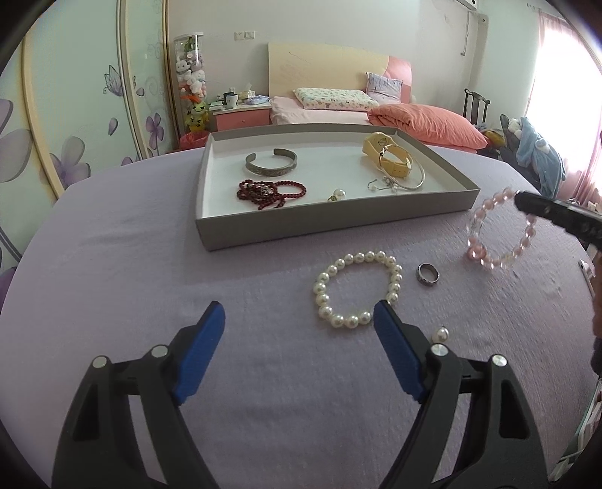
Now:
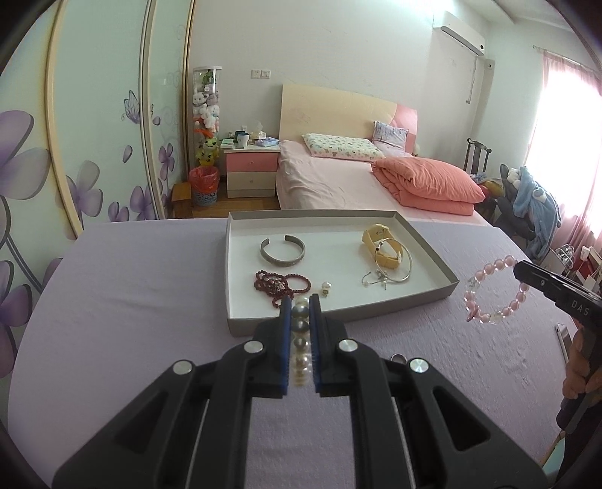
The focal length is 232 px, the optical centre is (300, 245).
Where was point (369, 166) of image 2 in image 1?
[364, 115]
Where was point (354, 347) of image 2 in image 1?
on the gripper
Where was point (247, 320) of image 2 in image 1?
[220, 218]
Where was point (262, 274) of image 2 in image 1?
[247, 183]
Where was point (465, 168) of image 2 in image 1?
[464, 117]
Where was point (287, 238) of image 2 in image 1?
[276, 152]
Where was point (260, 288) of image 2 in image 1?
[244, 197]
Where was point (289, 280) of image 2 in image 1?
[279, 187]
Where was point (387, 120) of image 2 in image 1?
[380, 71]
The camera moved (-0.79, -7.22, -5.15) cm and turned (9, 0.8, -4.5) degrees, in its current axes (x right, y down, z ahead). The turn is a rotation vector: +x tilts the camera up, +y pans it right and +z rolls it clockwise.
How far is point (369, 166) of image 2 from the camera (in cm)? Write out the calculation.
Same point in image 1: (364, 115)
Lens distortion: too large to triangulate
Estimated depth ≈ 174.7 cm
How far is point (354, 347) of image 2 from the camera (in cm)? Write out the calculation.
Same point in image 1: it moves with the camera, so can't triangulate
Estimated depth ≈ 7.3 cm
